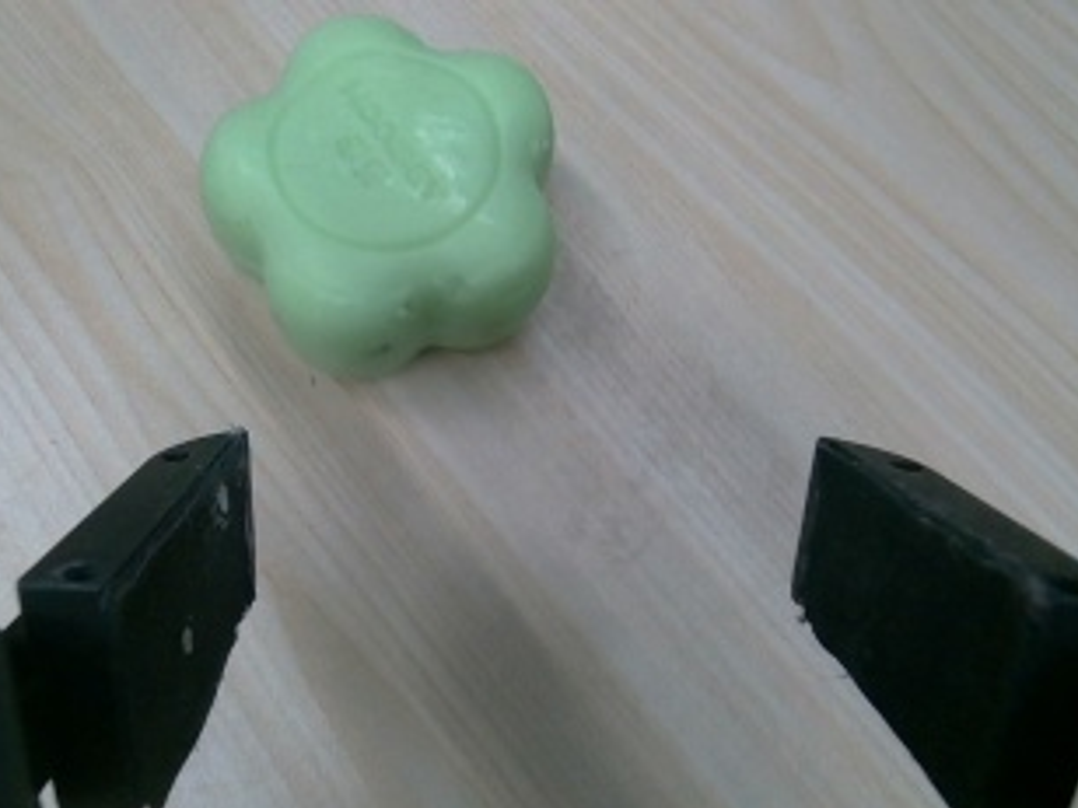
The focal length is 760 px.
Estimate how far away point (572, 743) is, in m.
0.14
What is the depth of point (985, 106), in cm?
18.0
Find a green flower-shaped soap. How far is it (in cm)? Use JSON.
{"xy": [376, 166], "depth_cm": 12.8}
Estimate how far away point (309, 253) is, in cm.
12.4
